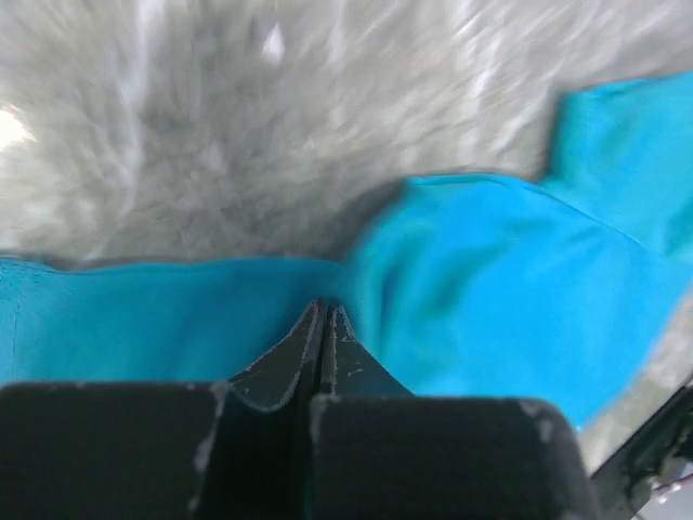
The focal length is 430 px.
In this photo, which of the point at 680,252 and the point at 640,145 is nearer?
the point at 640,145

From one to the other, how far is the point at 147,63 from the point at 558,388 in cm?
29.0

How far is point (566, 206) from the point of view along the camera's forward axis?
0.804 feet

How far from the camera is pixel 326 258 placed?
19.0 cm

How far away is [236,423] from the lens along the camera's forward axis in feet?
0.132

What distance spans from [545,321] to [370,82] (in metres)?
0.176

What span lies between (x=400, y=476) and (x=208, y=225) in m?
0.145

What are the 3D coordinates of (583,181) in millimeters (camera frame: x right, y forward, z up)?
(140, 248, 48)

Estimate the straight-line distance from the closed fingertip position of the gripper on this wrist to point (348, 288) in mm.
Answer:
39

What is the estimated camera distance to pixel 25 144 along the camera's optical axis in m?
0.126

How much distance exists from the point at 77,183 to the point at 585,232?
0.863ft

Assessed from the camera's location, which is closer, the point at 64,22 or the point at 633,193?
the point at 64,22

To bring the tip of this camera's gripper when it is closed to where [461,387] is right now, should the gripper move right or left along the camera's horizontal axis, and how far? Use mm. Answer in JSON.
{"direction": "right", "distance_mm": 69}

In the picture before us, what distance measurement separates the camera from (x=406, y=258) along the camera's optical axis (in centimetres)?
20.1

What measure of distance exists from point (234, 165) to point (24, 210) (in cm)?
6.8

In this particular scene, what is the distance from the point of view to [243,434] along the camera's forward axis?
0.140ft

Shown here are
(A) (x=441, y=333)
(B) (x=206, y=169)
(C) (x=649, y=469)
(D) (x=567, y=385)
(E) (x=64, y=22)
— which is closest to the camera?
(E) (x=64, y=22)

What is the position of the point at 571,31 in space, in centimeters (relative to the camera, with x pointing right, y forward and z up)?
(12.4, 23.0, 12.7)

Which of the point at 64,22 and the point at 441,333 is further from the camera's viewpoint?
the point at 441,333

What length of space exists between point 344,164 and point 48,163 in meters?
0.106

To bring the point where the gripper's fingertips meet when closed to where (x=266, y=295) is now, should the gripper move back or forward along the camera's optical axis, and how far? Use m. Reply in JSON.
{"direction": "forward", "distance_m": 0.025}

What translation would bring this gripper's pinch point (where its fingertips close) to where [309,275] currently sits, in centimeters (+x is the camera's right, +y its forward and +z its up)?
(-0.9, 3.3, 1.2)

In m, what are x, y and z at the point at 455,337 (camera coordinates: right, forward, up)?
(0.057, 0.220, -0.039)

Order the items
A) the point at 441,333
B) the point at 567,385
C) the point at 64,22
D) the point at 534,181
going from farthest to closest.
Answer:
the point at 567,385 → the point at 534,181 → the point at 441,333 → the point at 64,22

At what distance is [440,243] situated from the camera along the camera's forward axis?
209 mm

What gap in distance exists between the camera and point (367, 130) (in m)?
0.183

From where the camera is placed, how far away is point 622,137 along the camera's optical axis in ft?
0.805
